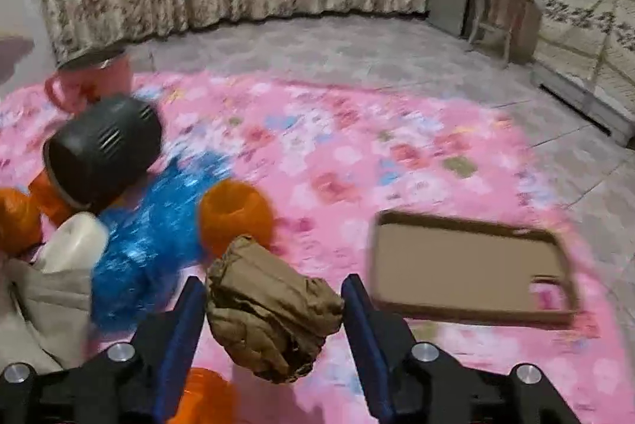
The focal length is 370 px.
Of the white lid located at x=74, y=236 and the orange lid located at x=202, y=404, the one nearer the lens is the orange lid.
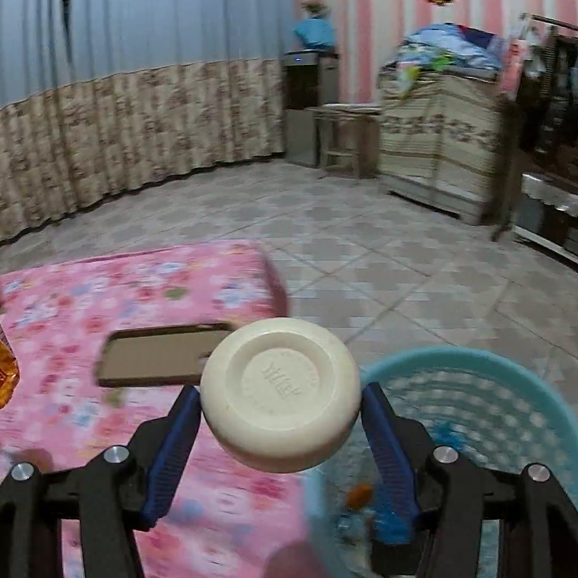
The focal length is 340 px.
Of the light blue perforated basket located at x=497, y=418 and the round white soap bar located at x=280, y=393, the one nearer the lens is the round white soap bar.
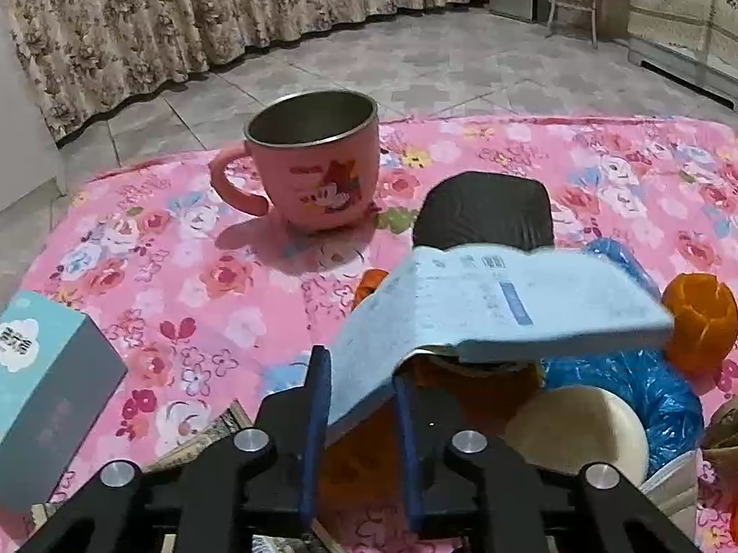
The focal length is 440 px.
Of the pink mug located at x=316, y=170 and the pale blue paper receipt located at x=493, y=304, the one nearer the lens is the pale blue paper receipt.
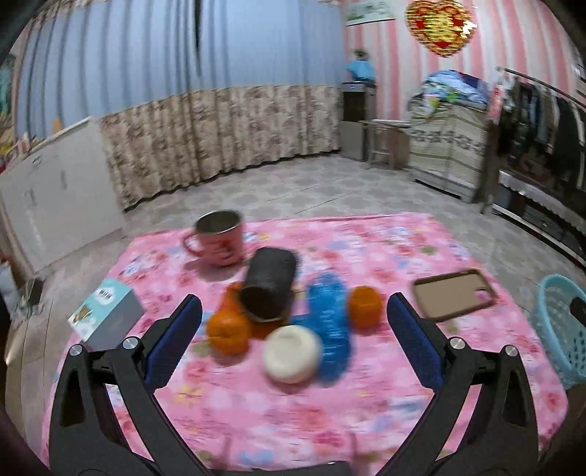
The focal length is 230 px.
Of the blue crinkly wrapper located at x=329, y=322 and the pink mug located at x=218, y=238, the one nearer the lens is the blue crinkly wrapper.
